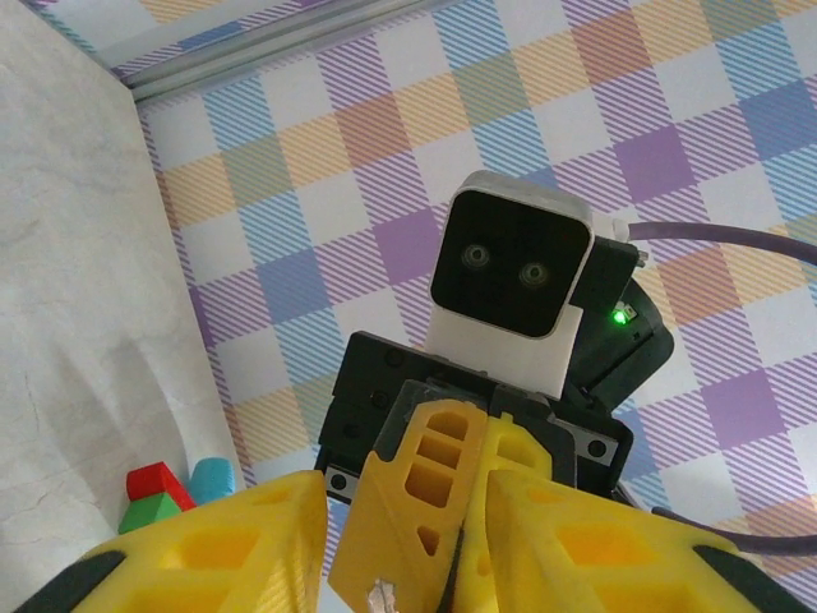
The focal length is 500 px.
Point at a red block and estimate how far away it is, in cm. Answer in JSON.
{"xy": [151, 479], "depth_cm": 41.4}
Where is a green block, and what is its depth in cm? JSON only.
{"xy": [146, 511], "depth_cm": 39.9}
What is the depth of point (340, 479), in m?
0.18
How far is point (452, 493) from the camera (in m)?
0.11
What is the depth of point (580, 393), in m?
0.23
